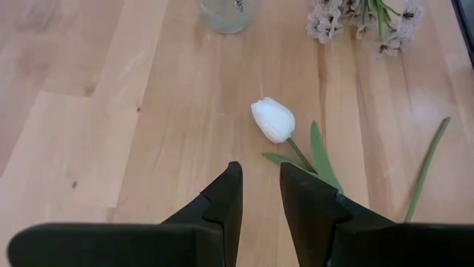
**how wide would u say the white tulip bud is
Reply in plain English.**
32 mm or so.

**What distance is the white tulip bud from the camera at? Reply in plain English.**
Estimated at 224 mm.

